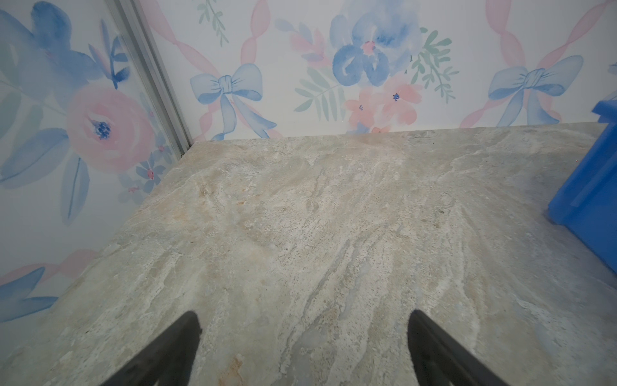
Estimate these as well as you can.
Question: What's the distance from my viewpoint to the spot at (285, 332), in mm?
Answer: 173 millimetres

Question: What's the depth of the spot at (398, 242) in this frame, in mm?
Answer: 229 millimetres

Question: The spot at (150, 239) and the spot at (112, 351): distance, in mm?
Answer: 115 millimetres

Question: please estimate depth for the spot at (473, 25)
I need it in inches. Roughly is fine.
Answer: 13 inches

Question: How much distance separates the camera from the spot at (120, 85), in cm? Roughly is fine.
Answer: 34 centimetres

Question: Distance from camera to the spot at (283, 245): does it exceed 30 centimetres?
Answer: no

